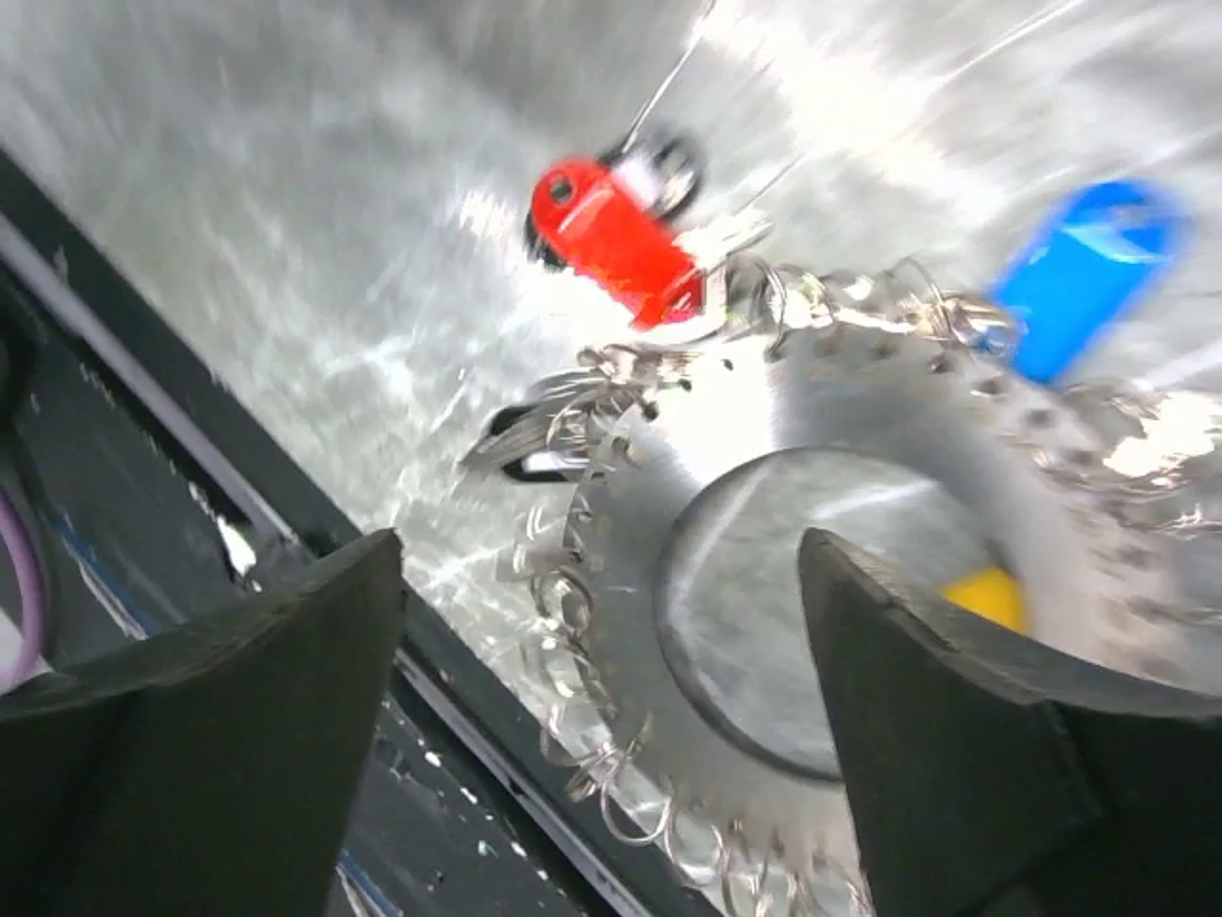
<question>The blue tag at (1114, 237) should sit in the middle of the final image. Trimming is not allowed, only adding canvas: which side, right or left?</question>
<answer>right</answer>
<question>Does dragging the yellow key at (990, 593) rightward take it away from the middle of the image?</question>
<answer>yes</answer>
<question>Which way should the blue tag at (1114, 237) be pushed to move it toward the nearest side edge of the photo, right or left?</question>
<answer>right</answer>
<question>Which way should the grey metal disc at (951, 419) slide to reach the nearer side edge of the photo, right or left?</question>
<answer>right</answer>
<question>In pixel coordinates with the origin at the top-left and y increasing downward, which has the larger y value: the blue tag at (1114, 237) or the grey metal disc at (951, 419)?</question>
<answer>the grey metal disc</answer>
